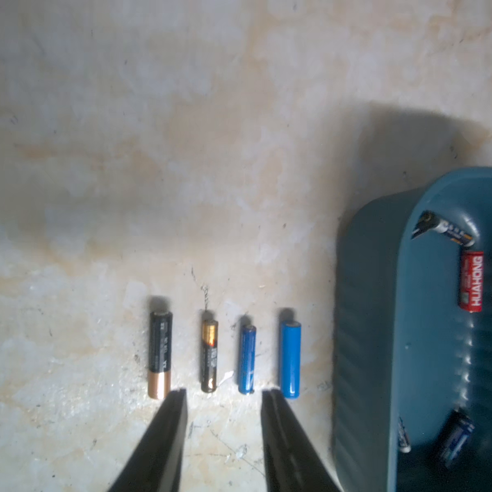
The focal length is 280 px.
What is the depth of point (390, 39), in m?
0.204
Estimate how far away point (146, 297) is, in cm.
17.1
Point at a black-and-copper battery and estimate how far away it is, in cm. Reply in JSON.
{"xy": [160, 342], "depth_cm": 16.2}
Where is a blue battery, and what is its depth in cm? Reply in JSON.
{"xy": [291, 329], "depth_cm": 18.6}
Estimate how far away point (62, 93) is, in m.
0.152
